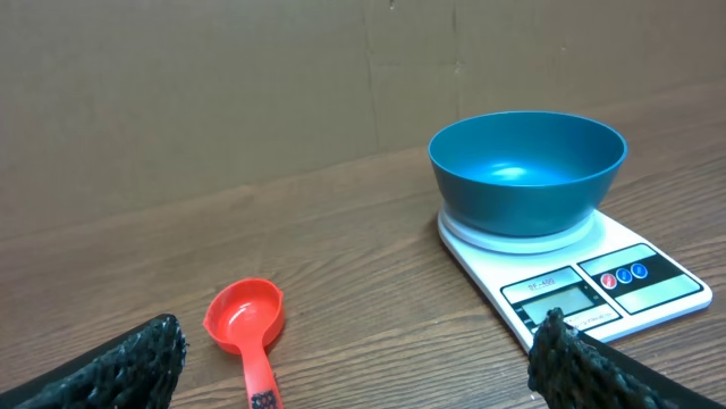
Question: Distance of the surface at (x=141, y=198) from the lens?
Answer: It's roughly 57.2 centimetres from the lens.

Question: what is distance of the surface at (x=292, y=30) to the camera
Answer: The surface at (x=292, y=30) sits about 51.9 centimetres away.

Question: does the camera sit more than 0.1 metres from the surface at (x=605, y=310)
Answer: Yes.

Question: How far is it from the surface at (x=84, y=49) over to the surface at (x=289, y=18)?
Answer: Roughly 26.9 centimetres in a straight line.

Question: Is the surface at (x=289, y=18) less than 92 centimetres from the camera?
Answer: Yes.

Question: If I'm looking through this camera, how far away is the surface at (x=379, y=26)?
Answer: Depth: 54.3 centimetres.

